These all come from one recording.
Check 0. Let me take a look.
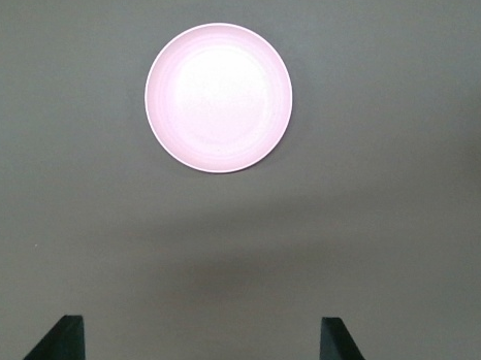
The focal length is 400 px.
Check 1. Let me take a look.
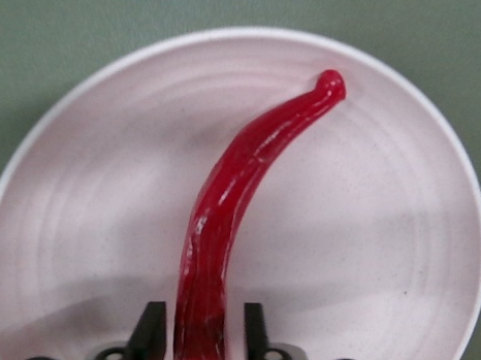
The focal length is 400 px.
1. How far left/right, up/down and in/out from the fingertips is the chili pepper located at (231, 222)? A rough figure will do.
1 cm right; 4 cm up; 0 cm back
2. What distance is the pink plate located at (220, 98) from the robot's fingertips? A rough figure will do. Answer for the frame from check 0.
42 cm
